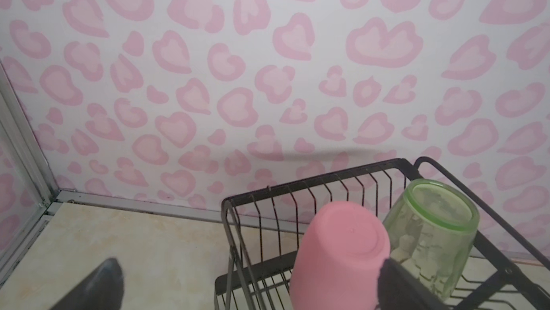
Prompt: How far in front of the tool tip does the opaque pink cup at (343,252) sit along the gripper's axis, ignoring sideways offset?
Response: 3.1 in

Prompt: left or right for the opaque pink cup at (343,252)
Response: Right

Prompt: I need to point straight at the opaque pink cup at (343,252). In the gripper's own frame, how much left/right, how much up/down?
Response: Right 2.9 in, down 3.5 in

